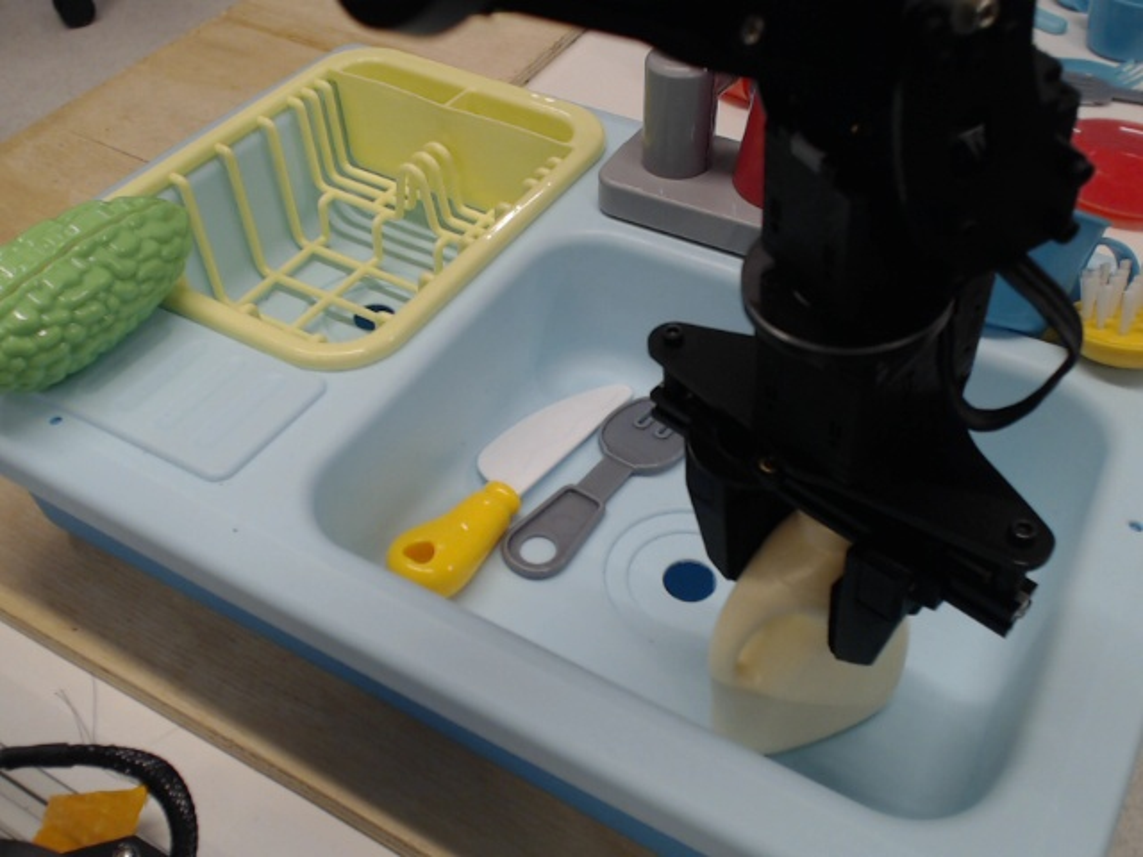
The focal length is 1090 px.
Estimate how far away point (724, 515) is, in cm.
26.8
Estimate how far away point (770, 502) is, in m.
0.28
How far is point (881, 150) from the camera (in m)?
0.17
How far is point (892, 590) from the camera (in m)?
0.23
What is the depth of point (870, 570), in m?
0.23
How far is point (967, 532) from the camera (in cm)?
21.8
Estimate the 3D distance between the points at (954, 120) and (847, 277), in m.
0.04
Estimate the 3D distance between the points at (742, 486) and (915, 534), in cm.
4.4
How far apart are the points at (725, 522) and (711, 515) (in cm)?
0.5
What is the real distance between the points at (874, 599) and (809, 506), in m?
0.03
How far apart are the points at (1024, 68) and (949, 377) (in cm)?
9.0
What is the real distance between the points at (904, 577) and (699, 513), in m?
0.06
